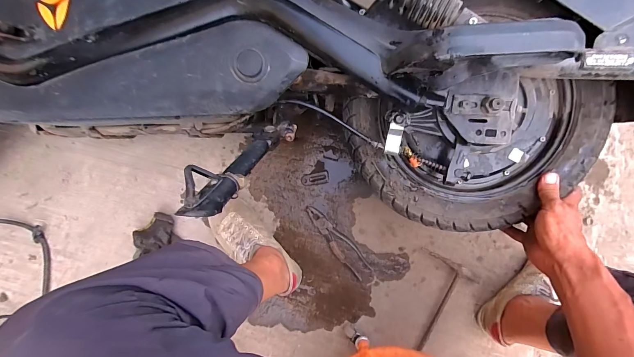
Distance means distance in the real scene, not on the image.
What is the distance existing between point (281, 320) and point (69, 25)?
0.658 metres

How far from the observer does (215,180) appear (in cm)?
32.7

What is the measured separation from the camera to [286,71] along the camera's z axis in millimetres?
401

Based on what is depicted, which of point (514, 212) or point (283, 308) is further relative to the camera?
point (283, 308)

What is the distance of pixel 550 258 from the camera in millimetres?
387

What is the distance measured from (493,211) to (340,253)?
328 millimetres

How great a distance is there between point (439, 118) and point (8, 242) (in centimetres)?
107.0

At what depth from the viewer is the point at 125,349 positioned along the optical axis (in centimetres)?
23.4

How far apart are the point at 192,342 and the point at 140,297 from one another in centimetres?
6.3

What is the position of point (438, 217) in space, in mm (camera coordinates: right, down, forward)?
(191, 61, 474)

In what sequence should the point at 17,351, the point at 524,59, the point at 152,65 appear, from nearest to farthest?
the point at 17,351
the point at 524,59
the point at 152,65

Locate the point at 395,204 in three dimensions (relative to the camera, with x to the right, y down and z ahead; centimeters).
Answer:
(12.6, 4.1, 48.5)

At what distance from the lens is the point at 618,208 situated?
2.121 feet

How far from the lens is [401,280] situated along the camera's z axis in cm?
67.0

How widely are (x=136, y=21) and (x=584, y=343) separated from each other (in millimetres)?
658

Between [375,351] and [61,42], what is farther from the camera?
[375,351]

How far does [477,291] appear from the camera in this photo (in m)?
0.646

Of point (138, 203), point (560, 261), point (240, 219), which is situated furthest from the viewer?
point (138, 203)

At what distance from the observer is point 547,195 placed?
0.420m

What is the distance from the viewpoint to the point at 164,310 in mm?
291

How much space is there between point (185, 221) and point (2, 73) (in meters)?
0.406

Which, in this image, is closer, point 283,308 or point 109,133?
point 109,133

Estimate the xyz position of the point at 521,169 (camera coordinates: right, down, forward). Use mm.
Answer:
(312, -13, 461)
